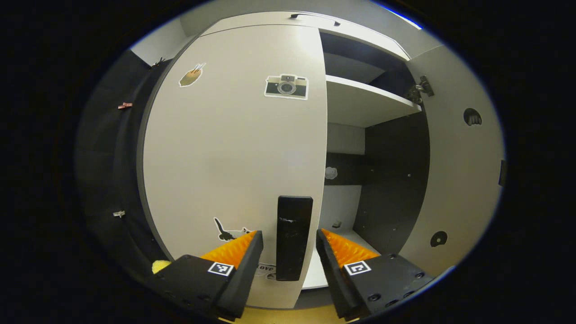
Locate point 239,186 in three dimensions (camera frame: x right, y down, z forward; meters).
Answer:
(-0.050, 0.026, 0.143)

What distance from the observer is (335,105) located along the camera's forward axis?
278mm

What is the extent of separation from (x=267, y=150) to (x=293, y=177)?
0.135 ft

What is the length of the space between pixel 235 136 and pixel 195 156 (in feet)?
0.175

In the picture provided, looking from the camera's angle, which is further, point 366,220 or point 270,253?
point 366,220

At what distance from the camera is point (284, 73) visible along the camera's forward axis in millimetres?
141

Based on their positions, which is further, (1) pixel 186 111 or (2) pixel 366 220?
(2) pixel 366 220

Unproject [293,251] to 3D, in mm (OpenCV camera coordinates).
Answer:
(7, 98, 119)

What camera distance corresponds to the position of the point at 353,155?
1.450 ft

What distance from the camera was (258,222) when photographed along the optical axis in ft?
0.482

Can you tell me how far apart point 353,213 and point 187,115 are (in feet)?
1.842

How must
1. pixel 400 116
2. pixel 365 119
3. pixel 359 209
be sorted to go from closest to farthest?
pixel 400 116 < pixel 365 119 < pixel 359 209

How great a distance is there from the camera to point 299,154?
14.6 cm

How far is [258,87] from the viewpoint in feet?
0.459

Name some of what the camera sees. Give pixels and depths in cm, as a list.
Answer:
- shelves [364,101]: 22.9 cm

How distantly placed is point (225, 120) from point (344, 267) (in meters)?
0.181

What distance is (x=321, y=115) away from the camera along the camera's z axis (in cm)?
14.7

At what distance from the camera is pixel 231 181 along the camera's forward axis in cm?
14.2
